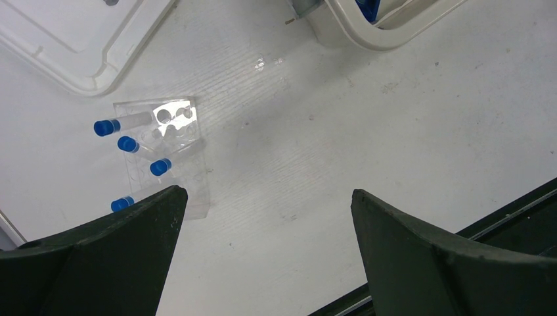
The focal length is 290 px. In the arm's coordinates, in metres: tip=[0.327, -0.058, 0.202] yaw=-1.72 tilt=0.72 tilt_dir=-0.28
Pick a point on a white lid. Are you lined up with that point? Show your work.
White lid: at (72, 40)
Where the gripper would land if lowered vertically: (255, 147)
Offset right in the picture ≈ -0.191 m
Offset up in the picture ≈ 0.115 m
Picture right, in the arm's axes = (cos(yaw), sin(yaw)) = (cos(-1.72), sin(-1.72)) = (-0.149, -0.989)
Picture up, in the arm's axes = (-sin(yaw), cos(yaw)) = (0.989, -0.149)
Move = offset right × picture right + offset up × picture up = -0.191 × (-0.149, -0.989) + 0.115 × (0.989, -0.149) = (0.142, 0.172) m
Target = tip + move = (0.327, -0.058) + (0.142, 0.172) = (0.469, 0.114) m
Distance to move = √(0.142² + 0.172²) = 0.223 m
Lined up (within 0.02 m)? 0.223 ≥ 0.02, so no
